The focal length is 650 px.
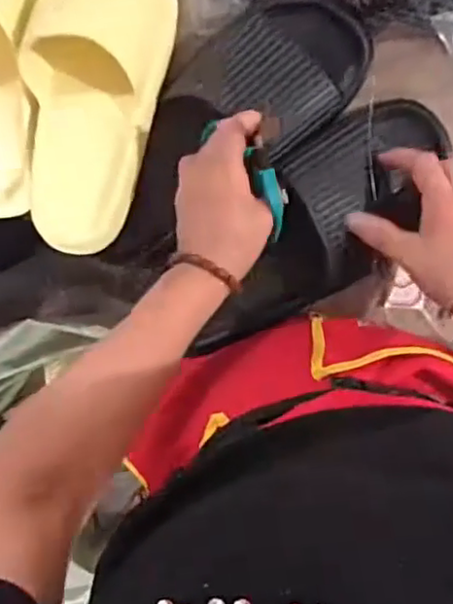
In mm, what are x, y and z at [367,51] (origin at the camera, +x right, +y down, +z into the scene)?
(107, -191, 497)

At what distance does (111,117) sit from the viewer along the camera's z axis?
1.616 feet

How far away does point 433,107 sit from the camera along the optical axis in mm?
514

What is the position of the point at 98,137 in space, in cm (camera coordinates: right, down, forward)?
(-9.9, -12.6, 49.6)

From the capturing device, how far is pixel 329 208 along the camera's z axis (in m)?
0.47

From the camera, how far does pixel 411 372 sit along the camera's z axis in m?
0.39

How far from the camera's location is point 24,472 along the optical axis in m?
0.33

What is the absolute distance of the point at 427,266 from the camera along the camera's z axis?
43.2 cm

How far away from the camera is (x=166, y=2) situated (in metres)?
0.50

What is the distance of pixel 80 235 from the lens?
0.50 m

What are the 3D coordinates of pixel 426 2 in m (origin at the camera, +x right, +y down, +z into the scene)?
(0.140, -0.211, 0.463)

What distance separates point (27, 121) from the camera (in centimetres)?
51.9
